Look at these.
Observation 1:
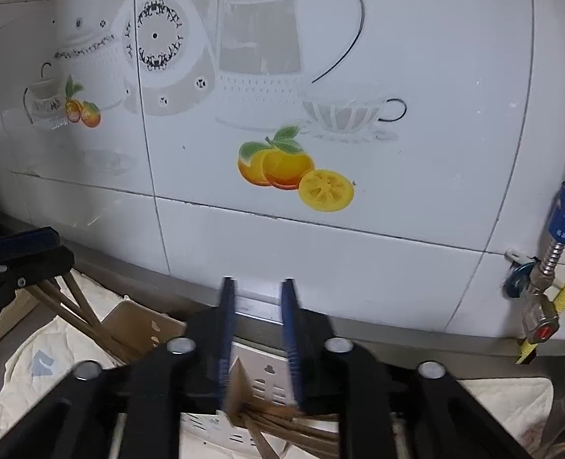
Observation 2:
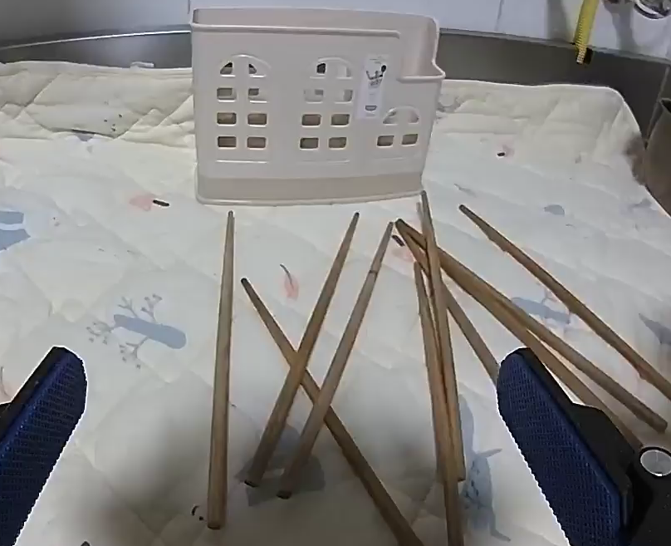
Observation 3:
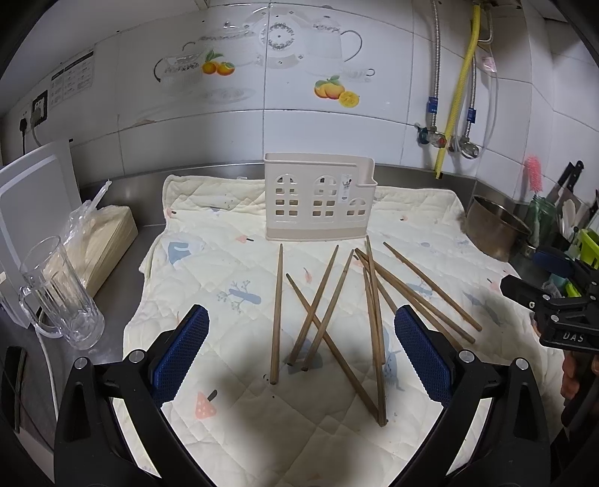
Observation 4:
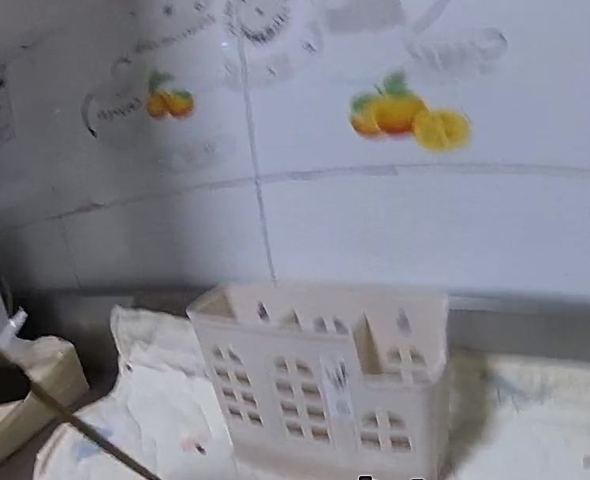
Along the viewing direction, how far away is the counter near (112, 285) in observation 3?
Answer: 28.3 cm
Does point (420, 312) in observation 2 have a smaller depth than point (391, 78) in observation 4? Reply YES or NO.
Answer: YES
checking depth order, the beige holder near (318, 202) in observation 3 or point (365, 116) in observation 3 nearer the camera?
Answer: The beige holder near (318, 202) in observation 3
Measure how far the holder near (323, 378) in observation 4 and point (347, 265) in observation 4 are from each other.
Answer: 15.5 cm
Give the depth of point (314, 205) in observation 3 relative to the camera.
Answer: 37.6 cm
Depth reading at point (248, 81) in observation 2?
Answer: 33.1 cm
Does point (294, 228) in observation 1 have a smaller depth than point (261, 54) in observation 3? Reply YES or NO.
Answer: YES
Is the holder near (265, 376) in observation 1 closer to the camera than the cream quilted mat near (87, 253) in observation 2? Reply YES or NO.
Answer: YES
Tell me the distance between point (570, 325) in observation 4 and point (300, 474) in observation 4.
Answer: 25.5 cm
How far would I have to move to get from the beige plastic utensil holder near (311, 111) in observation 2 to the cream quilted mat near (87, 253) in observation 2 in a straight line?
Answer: 18.8 cm
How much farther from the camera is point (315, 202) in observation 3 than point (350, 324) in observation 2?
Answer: 6.4 cm
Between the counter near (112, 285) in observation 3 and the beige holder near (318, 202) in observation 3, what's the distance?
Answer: 37.9 cm
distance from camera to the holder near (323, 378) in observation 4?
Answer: 31.6 cm
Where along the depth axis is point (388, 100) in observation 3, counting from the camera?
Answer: 41.9 cm
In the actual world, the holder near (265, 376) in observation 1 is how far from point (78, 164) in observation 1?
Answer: 32.2 cm
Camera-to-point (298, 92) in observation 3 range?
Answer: 38.9 cm
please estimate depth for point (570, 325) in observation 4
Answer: 34.4 cm
